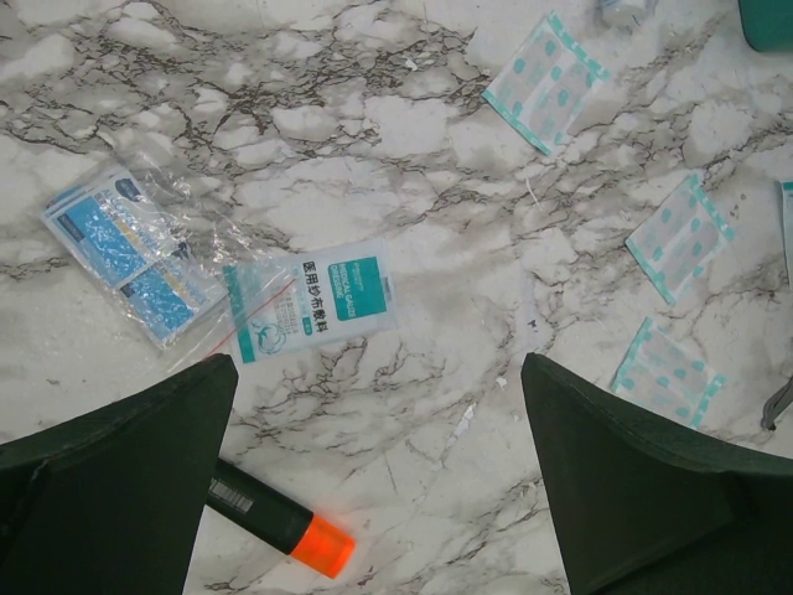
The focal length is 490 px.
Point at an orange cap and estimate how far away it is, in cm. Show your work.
Pixel: (326, 548)
Opposite edges: (312, 567), (336, 528)
Apparent span = sqrt((336 - 312)^2 + (567 - 528)^2) = 46 px
Real span: about 2.6 cm
Distance from the camera = focal length * real span / apparent span = 490 * 2.6 / 46 = 27.7 cm
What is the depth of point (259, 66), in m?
0.297
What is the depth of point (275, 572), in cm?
29.2
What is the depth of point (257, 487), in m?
0.280
